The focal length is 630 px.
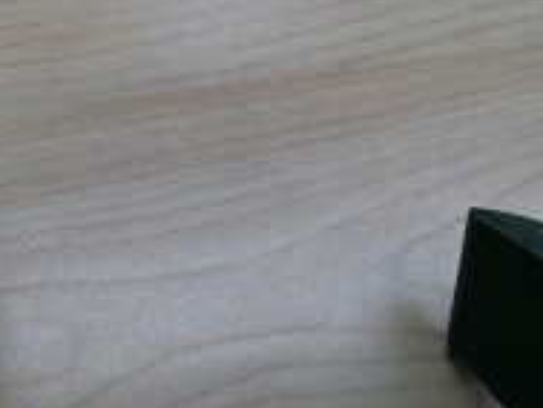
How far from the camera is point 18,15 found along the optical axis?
0.126 meters

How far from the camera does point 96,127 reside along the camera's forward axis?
0.117 m

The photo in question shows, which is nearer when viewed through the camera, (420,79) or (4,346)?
(4,346)

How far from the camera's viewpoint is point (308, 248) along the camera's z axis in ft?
0.370

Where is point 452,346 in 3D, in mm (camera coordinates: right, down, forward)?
(28, 23, 109)

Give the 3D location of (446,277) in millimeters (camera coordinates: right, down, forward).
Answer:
(29, 13, 115)

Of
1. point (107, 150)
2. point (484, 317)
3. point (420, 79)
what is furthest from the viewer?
point (420, 79)

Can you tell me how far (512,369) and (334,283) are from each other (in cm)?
3.2

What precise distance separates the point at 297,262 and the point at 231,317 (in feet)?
0.051

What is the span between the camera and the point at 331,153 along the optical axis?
12.3cm

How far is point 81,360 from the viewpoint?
96mm

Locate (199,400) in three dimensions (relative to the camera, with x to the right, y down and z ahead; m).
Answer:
(-0.011, 0.031, 0.097)

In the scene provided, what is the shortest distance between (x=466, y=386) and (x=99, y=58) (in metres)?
0.090

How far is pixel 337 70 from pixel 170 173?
42 millimetres

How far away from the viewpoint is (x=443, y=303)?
0.370 feet

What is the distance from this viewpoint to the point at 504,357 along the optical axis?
0.287ft

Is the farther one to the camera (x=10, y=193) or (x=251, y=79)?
(x=251, y=79)

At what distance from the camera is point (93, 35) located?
5.01 inches

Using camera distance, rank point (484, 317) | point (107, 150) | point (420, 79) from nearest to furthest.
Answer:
point (484, 317)
point (107, 150)
point (420, 79)

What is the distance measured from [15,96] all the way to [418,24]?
87mm

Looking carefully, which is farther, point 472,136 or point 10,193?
point 472,136

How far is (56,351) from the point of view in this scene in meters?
0.096
